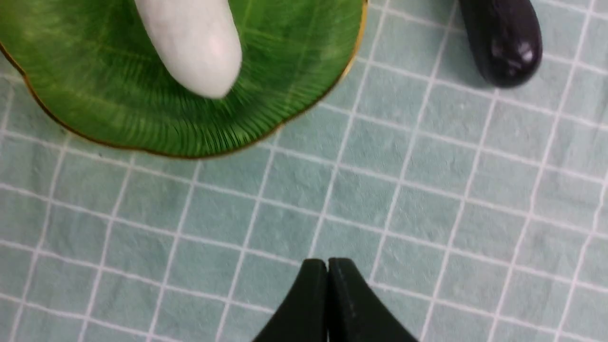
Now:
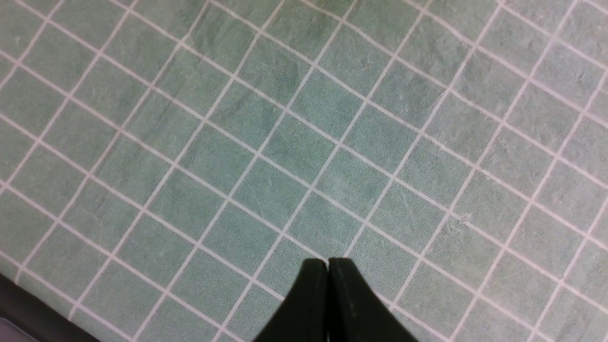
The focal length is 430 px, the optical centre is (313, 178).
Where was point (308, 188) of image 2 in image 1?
out of view
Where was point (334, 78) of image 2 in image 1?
[205, 241]
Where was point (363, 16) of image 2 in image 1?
[214, 168]
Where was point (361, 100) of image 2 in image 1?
[239, 255]
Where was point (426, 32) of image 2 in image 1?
[283, 165]
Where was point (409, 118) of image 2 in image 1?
[292, 258]
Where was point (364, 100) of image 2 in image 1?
[242, 254]
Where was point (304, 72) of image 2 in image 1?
[172, 246]
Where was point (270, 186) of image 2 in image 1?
out of view
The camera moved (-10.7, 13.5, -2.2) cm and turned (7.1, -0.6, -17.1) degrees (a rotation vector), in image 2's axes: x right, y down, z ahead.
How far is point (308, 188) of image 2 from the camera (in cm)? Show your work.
Same point in image 1: out of view, so can't triangulate
Depth by eye ≈ 32.1 cm
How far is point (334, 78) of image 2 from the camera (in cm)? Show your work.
Same point in image 1: (205, 241)
Lens distortion: small
Corrected for the turn = (205, 241) rotated by (-7.1, 0.6, 17.1) degrees = (185, 261)
Parallax in y = 261 - 78 = 183 px
Pixels from centre = 261 - 178 = 83 px
Depth = (focal length × move down - pixels from centre × move ahead) / parallax = (430 × 13.5 - 83 × (-2.2)) / 183 = (5805 - (-182.6)) / 183 = 5987.6 / 183 = 32.7 cm
